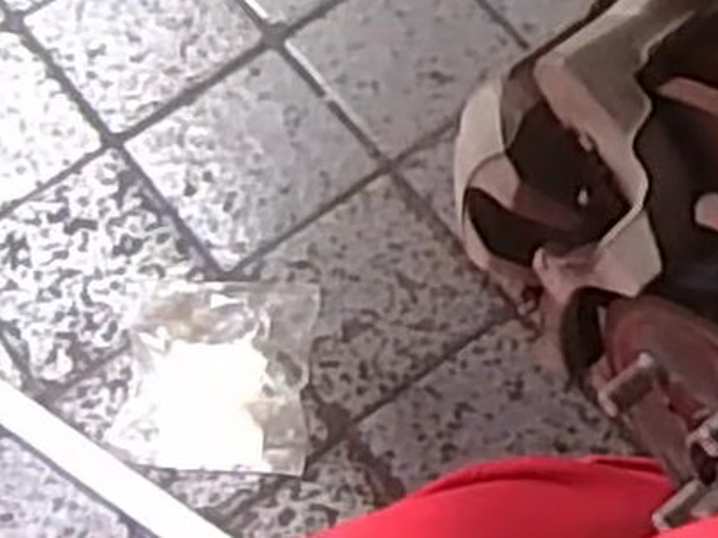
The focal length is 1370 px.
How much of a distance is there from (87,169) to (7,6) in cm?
17.3

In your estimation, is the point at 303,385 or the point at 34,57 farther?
the point at 34,57

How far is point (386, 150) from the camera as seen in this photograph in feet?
3.46

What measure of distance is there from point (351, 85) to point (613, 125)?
68.8 centimetres

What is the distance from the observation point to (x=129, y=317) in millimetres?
1000

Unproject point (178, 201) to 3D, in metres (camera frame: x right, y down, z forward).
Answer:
(-0.134, -0.051, 1.039)

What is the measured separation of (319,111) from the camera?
107.2 centimetres

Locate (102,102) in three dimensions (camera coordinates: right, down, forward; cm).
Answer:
(-19.7, -12.9, 108.0)

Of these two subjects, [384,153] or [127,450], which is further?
[384,153]

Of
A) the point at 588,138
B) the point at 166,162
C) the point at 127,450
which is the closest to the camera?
the point at 588,138

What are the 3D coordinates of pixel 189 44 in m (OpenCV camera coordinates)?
(-0.134, -0.178, 1.101)

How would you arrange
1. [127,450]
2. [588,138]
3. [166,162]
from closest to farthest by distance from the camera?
1. [588,138]
2. [127,450]
3. [166,162]

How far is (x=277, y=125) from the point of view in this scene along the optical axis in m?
1.07

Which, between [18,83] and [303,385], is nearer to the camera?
[303,385]

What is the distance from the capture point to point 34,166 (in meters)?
1.05

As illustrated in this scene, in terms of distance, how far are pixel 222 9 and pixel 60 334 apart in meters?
0.30

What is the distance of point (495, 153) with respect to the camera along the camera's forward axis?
1.469ft

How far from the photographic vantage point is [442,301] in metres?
0.99

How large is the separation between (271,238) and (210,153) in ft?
0.29

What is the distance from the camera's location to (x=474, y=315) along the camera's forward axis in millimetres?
985

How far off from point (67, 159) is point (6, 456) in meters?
0.23

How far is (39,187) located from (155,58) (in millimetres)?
140

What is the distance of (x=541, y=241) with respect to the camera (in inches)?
18.89
